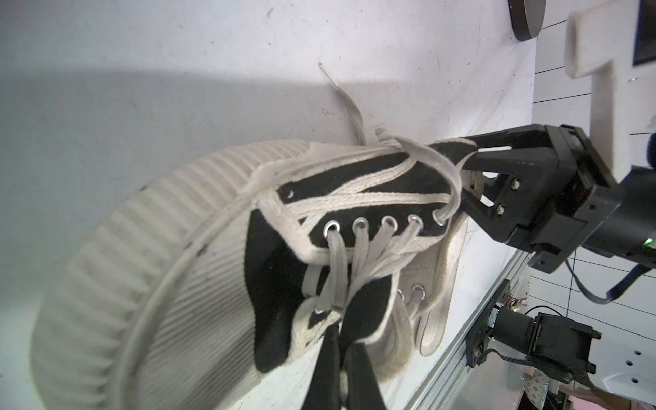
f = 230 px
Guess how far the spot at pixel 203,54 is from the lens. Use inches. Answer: 4.5 in from the camera.
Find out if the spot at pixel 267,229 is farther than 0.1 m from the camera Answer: No
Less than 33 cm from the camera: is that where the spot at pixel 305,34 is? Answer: Yes
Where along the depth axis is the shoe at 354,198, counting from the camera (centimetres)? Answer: Close to 8.9 cm.
